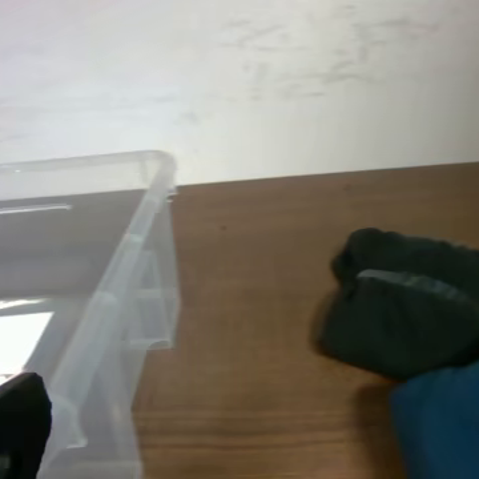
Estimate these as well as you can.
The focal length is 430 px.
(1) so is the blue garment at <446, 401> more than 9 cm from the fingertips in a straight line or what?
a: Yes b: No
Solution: a: Yes
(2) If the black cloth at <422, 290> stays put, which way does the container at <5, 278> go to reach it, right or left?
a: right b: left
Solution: a: right
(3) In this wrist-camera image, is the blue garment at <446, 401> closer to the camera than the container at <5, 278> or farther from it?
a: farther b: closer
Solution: b: closer
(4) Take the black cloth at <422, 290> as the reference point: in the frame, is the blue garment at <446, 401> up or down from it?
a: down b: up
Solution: a: down
